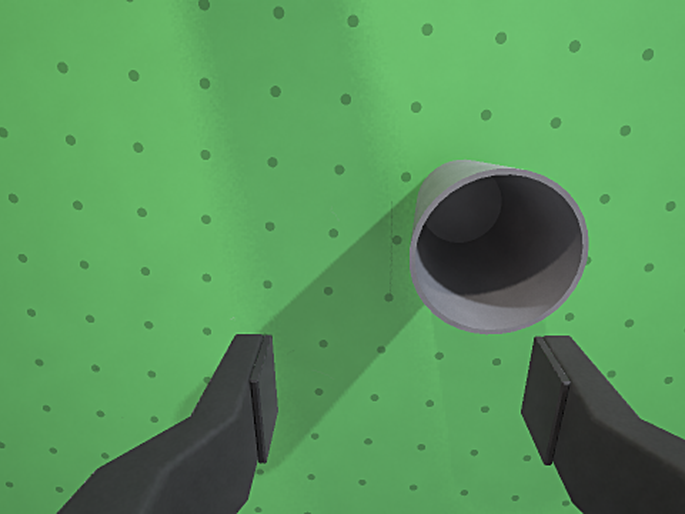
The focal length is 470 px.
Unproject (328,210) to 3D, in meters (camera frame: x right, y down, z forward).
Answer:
(-0.010, -0.034, 0.350)

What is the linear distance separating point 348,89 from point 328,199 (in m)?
0.077

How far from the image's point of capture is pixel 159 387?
415mm

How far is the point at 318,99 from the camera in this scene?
0.322 meters

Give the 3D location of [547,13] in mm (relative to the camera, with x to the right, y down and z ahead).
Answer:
(130, -154, 296)

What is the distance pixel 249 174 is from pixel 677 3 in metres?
0.299

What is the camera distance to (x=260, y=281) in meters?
0.374

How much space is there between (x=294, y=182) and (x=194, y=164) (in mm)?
73

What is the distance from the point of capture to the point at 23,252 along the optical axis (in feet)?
1.232

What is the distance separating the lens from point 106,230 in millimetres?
365

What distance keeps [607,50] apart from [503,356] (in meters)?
0.234

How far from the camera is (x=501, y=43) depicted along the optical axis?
0.996 feet

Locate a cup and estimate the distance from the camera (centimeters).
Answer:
(495, 246), 32.4 centimeters

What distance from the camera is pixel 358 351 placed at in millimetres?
391

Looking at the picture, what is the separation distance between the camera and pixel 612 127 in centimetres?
31.8
